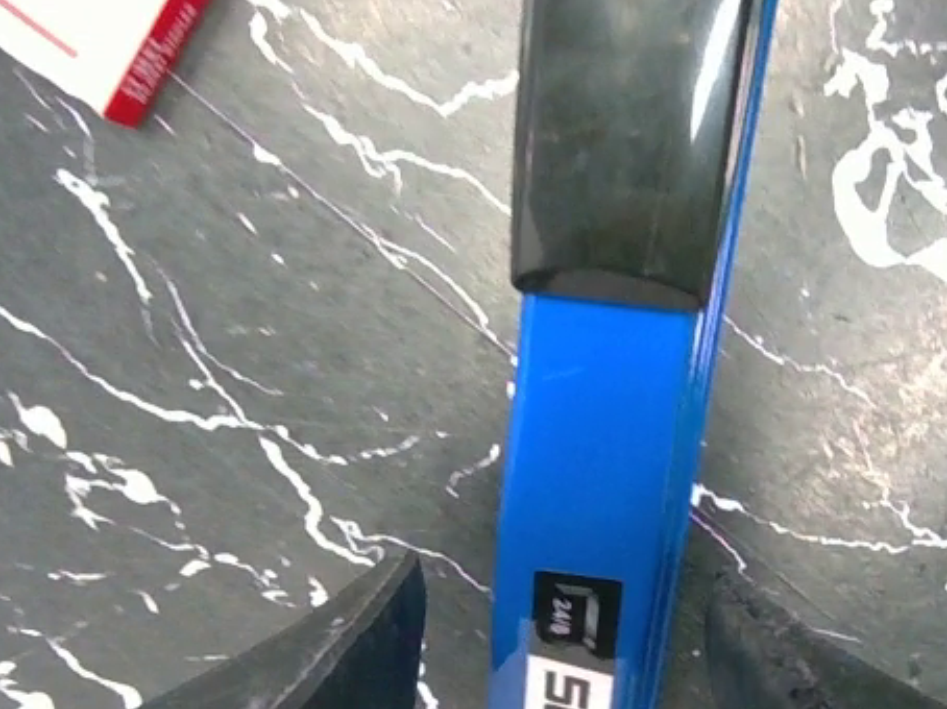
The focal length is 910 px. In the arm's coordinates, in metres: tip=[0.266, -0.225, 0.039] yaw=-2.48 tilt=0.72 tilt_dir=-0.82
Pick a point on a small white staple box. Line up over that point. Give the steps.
Small white staple box: at (92, 19)
Spot straight below the gripper: (557, 578)
Offset right in the picture ≈ -0.080 m
Offset up in the picture ≈ 0.091 m
Picture right, in the arm's axes = (cos(yaw), sin(yaw)) = (cos(-2.48), sin(-2.48)) = (-0.789, -0.614)
Picture up, in the arm's axes = (-sin(yaw), cos(yaw)) = (0.614, -0.789)
Move = offset right · picture right + offset up · picture up = -0.080 · (-0.789, -0.614) + 0.091 · (0.614, -0.789) = (0.119, -0.023) m
Goal = tip + move = (0.266, -0.225) + (0.119, -0.023) = (0.385, -0.248) m
Distance to move = √(0.119² + (-0.023)²) = 0.121 m
Lined up before moving (within 0.02 m)? 0.121 ≥ 0.02, so no
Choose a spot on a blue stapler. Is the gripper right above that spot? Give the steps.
Blue stapler: at (645, 34)
Spot straight below the gripper: (557, 578)
Offset right in the picture ≈ 0.012 m
Offset up in the picture ≈ 0.073 m
Picture right, in the arm's axes = (cos(yaw), sin(yaw)) = (cos(-2.48), sin(-2.48)) = (-0.789, -0.614)
Picture up, in the arm's axes = (-sin(yaw), cos(yaw)) = (0.614, -0.789)
Move = offset right · picture right + offset up · picture up = 0.012 · (-0.789, -0.614) + 0.073 · (0.614, -0.789) = (0.035, -0.065) m
Goal = tip + move = (0.266, -0.225) + (0.035, -0.065) = (0.301, -0.290) m
Distance to move = √(0.035² + (-0.065)²) = 0.074 m
Lined up (within 0.02 m)? 0.074 ≥ 0.02, so no
